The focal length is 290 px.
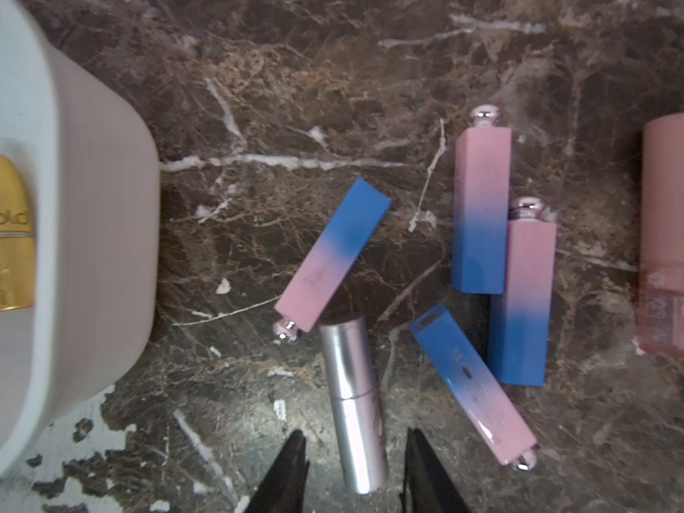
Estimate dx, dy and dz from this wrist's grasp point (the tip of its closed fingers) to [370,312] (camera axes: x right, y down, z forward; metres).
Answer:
(0.010, -0.023, 0.056)

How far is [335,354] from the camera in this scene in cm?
13.3

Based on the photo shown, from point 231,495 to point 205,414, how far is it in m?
0.044

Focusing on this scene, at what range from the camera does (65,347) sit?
3.82 inches

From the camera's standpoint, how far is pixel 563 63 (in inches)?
5.50

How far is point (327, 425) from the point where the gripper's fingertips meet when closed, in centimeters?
7.0

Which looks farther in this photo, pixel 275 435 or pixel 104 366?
pixel 275 435

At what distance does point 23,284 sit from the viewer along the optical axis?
0.501 feet

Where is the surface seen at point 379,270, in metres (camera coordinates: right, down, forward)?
(0.020, 0.007, 0.150)

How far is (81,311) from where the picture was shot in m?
0.102

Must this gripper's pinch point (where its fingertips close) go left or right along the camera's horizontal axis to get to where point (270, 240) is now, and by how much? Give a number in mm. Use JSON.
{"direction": "left", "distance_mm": 42}

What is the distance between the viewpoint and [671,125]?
0.405 feet

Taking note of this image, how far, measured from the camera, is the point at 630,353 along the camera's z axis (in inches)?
5.52

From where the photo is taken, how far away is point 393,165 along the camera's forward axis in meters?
0.148

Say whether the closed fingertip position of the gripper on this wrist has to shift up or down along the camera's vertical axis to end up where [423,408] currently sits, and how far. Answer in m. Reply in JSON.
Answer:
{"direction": "down", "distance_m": 0.024}

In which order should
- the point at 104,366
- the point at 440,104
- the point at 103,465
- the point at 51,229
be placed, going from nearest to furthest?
1. the point at 51,229
2. the point at 104,366
3. the point at 440,104
4. the point at 103,465

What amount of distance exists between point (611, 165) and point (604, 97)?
32 millimetres

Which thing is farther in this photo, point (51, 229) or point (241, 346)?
point (241, 346)

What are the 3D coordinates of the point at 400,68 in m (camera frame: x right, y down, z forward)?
(0.031, -0.090, 0.146)

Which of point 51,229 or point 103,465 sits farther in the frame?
point 103,465

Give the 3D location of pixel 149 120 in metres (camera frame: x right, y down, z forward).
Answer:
(-0.102, -0.068, 0.158)

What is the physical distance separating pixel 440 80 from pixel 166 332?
19.1cm

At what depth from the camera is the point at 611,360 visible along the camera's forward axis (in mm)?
141

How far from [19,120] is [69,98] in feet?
0.352

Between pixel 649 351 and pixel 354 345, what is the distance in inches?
5.57

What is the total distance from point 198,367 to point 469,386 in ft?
0.457

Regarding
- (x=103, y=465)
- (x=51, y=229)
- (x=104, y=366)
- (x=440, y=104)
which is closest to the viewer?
(x=51, y=229)
